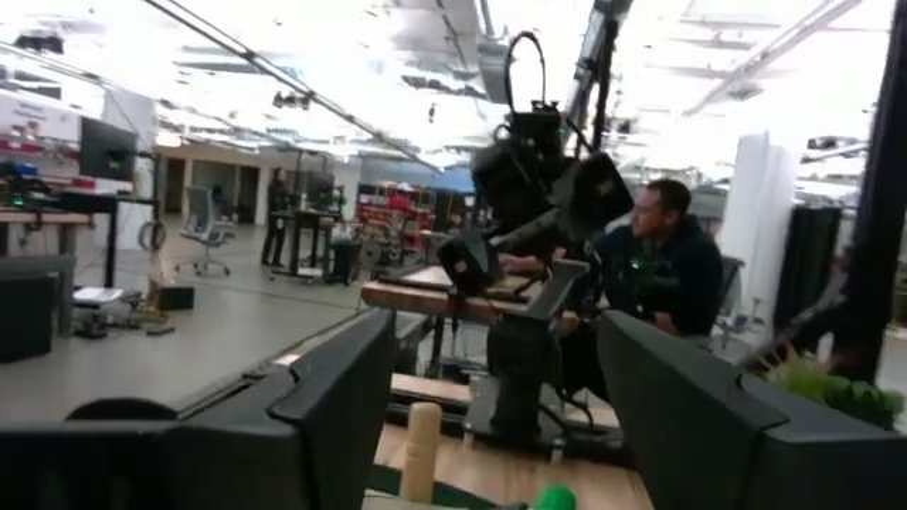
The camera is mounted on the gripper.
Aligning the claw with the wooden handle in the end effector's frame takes 1.2 inches to the left and 5.1 inches down.
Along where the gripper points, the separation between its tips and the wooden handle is 3.3 inches.
